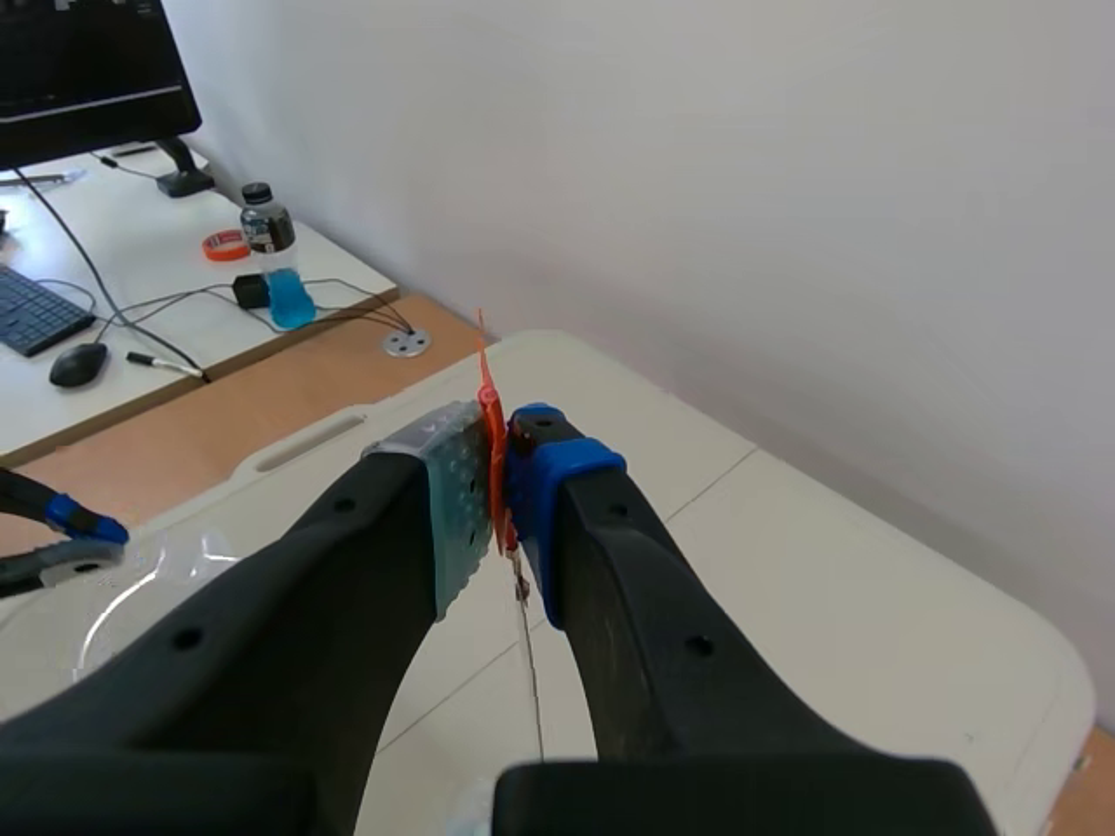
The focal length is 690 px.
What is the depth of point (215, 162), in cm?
161.9
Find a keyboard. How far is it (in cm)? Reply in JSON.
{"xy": [37, 317], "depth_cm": 107.1}
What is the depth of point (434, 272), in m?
1.110
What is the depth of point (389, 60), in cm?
92.3
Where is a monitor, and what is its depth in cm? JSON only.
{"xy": [91, 68], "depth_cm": 113.6}
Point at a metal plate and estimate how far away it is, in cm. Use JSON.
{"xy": [401, 343], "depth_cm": 105.4}
